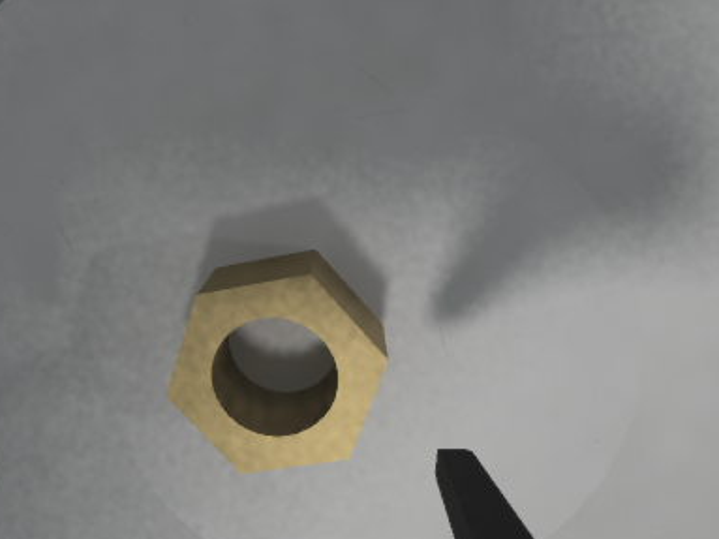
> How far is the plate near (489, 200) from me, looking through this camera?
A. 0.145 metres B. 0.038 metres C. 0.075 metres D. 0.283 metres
A.
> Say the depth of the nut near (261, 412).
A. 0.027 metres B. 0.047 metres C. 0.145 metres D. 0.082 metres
C.
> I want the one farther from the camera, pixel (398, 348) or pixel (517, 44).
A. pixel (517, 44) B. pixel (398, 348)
B.
